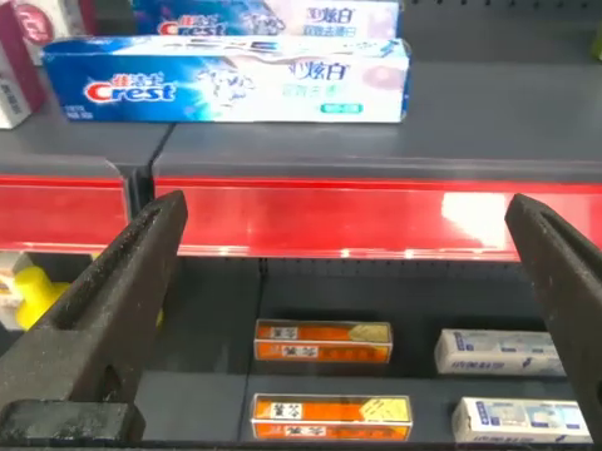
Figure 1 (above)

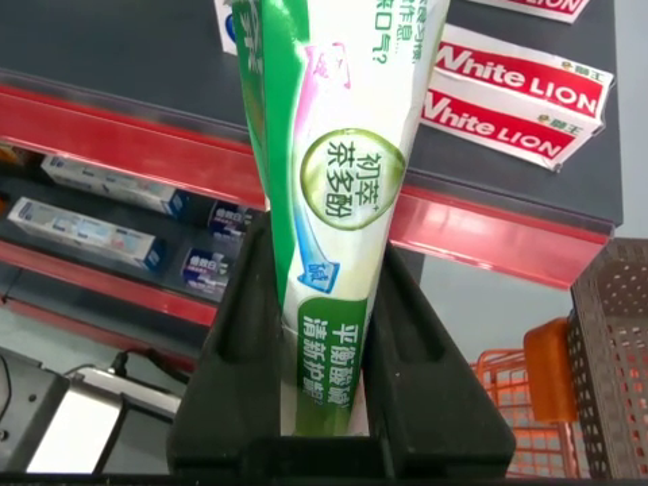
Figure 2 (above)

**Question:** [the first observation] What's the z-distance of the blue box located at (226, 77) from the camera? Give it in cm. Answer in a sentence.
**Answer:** I'd say 20.6 cm.

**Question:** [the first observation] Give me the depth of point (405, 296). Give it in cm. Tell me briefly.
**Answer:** About 59.6 cm.

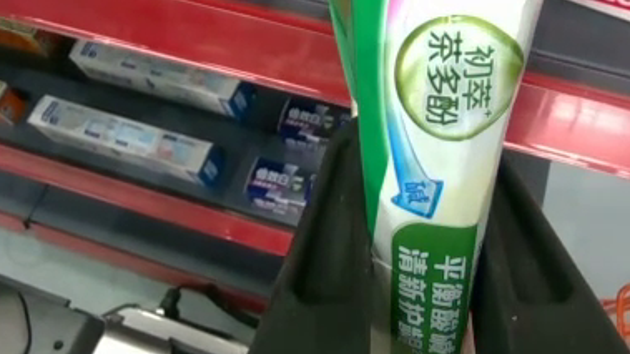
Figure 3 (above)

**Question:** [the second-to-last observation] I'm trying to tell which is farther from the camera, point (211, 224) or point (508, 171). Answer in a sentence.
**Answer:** Point (211, 224) is more distant.

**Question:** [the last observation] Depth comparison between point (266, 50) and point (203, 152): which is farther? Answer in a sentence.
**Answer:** I'd go with point (203, 152).

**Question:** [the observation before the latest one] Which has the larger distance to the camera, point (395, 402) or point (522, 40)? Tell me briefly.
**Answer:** Farther: point (522, 40)

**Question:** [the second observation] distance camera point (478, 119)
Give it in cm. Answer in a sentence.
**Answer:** It's about 26.9 cm away.

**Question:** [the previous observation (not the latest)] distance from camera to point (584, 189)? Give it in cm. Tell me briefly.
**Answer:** Somewhere near 28.0 cm.

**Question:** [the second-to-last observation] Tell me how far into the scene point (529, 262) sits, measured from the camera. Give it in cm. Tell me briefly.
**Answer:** About 29.2 cm.

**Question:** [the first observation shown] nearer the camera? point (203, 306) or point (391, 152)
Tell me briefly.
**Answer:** Point (391, 152), it seems.

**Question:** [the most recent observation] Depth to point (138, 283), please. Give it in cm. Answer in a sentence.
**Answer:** It's 132.3 cm away.

